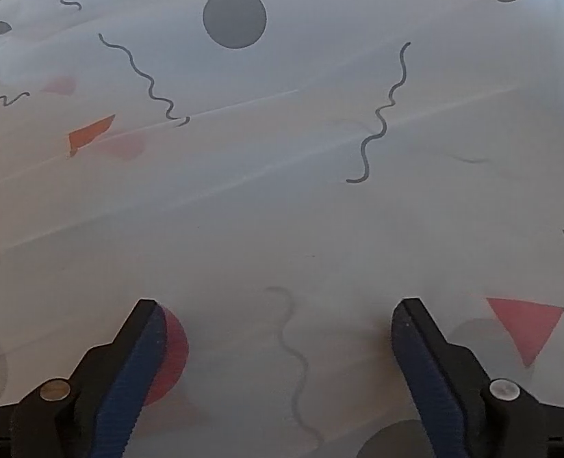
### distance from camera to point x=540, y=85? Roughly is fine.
Around 17 centimetres.

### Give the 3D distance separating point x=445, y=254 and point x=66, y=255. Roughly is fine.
About 13 centimetres.

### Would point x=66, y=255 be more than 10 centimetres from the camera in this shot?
Yes.

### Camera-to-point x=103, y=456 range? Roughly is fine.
About 7 centimetres from the camera.

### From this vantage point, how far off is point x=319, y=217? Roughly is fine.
Roughly 14 centimetres from the viewpoint.

